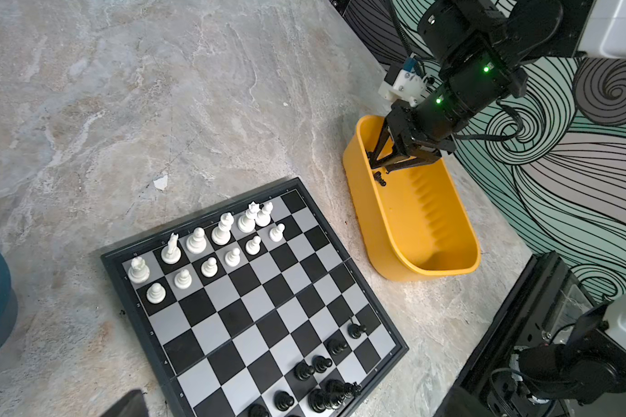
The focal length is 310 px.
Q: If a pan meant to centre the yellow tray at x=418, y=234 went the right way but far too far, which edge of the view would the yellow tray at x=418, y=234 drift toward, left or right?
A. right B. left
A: B.
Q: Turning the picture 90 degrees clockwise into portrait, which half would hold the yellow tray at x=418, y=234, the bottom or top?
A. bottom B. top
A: A.
